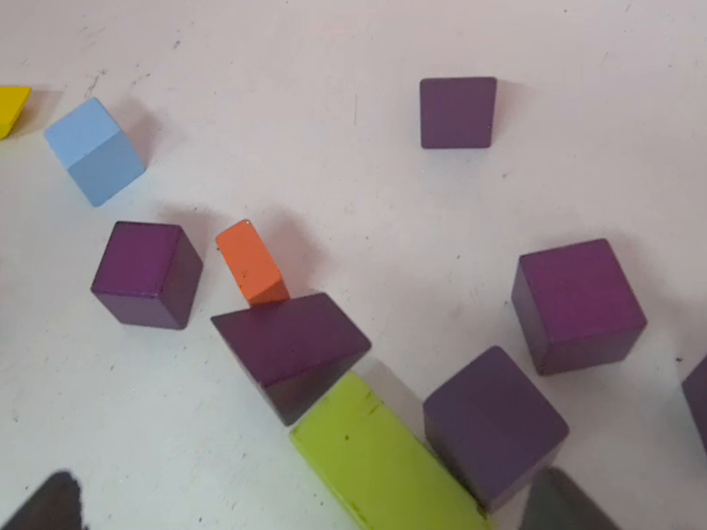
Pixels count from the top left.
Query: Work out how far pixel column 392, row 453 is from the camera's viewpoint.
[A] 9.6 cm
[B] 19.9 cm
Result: [B] 19.9 cm
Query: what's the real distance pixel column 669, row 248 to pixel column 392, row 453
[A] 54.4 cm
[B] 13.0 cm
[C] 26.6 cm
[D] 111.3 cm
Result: [B] 13.0 cm
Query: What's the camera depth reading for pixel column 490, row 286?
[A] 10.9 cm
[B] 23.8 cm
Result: [B] 23.8 cm
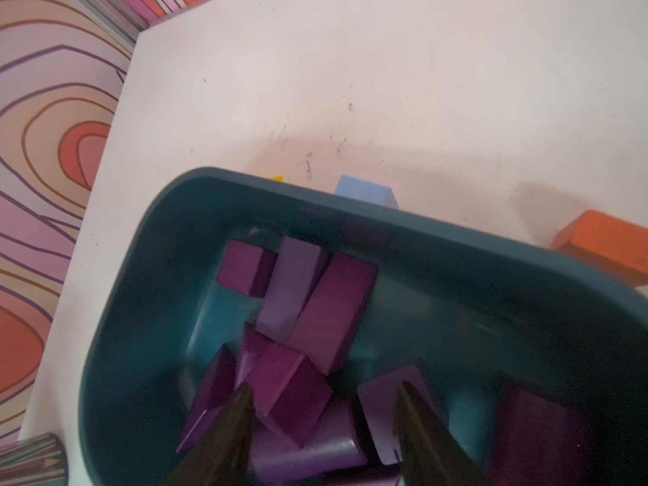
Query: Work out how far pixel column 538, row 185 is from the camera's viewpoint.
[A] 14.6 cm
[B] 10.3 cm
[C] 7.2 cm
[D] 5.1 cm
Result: [A] 14.6 cm
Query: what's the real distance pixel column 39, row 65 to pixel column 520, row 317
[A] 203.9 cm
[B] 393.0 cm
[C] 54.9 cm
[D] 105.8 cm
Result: [C] 54.9 cm
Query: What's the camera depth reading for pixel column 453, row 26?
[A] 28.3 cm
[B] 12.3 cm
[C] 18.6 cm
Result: [C] 18.6 cm
